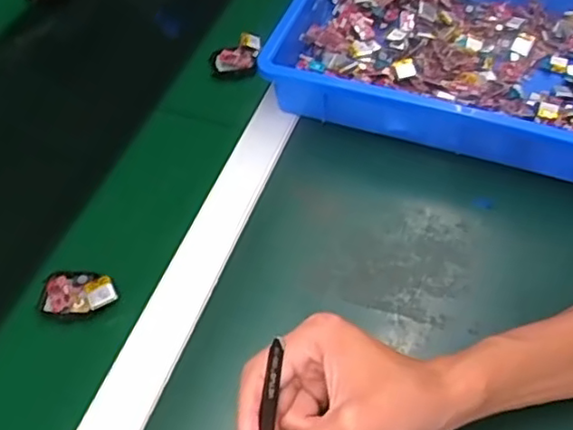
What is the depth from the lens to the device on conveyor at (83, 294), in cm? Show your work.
Edges: (41, 295), (118, 295)
Real size across the line of sight ≈ 5.8 cm
Apparent size = 118 − 41 = 77 px
Focal length ≈ 640 px
Distance from the camera = focal length × real size / apparent size = 640 × 5.8 / 77 = 48.2 cm
